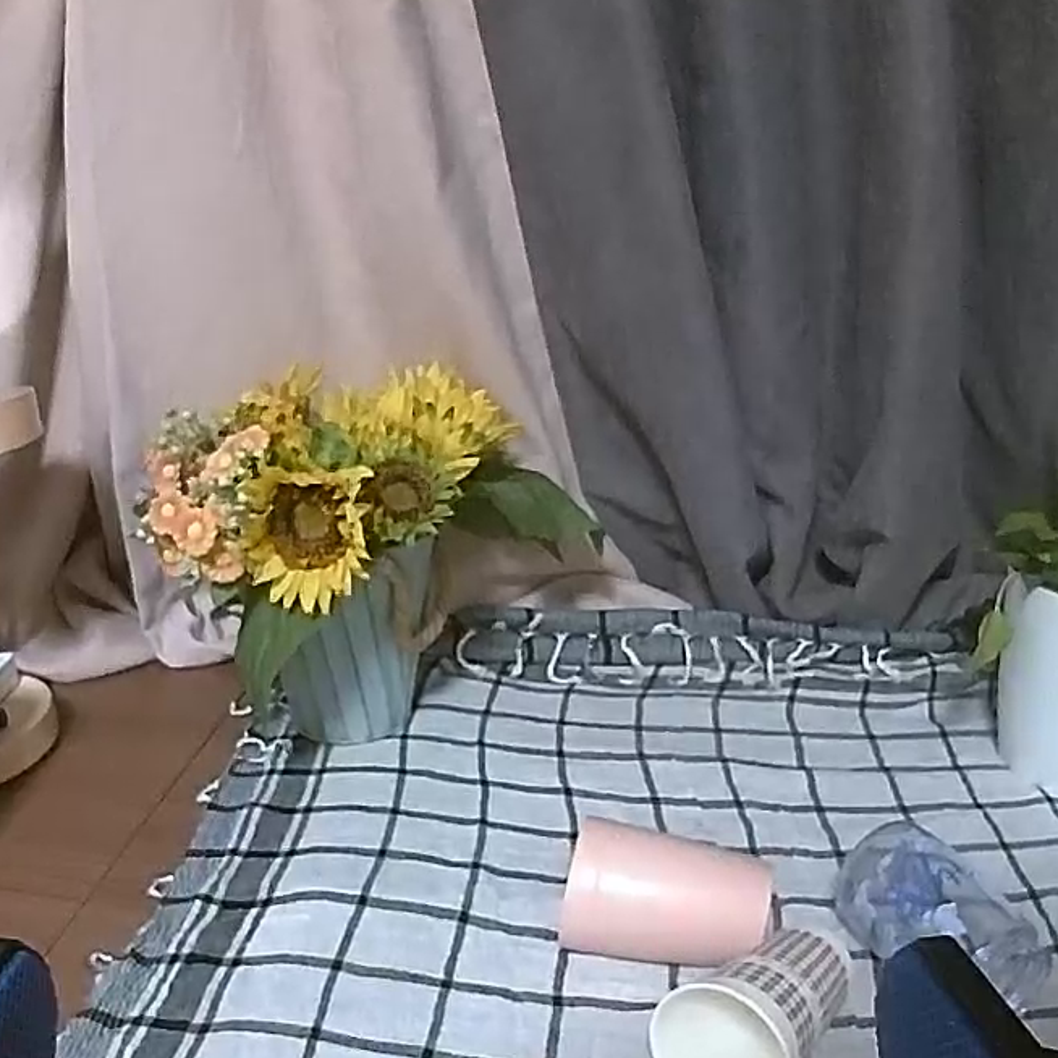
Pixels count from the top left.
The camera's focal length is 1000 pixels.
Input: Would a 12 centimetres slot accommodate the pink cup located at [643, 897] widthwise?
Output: yes
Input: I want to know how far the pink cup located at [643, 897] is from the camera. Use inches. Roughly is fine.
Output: Its depth is about 19 inches.
